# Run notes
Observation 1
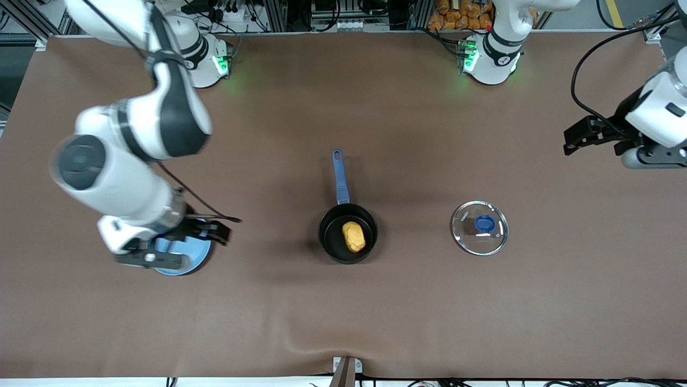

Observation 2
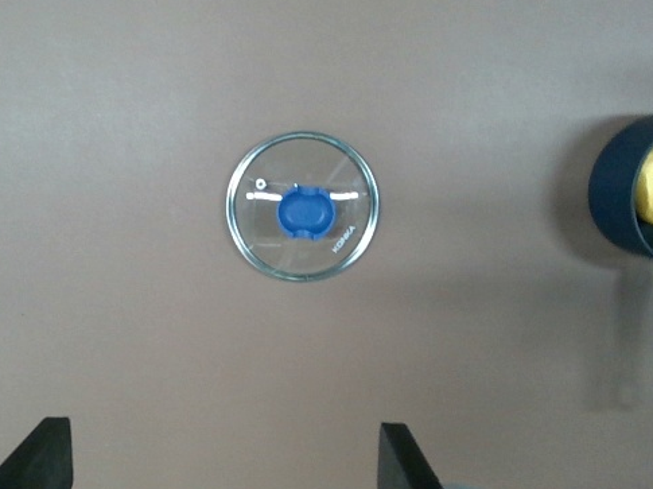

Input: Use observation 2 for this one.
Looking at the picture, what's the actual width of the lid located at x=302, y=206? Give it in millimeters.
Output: Somewhere near 173 millimetres.
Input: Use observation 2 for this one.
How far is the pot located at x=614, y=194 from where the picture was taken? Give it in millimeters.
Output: Depth: 543 millimetres.
